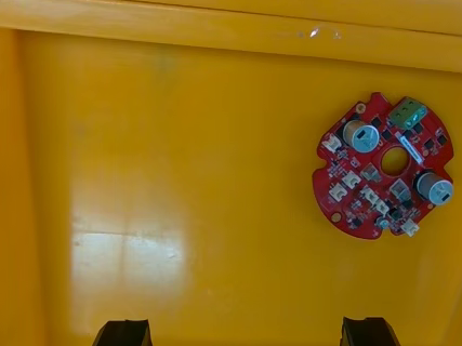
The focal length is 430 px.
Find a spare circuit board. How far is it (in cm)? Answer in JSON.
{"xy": [380, 164], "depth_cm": 25.7}
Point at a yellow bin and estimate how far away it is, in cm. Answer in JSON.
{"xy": [163, 154], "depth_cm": 25.6}
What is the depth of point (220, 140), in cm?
25.5
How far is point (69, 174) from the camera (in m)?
0.260
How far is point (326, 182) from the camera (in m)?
0.254
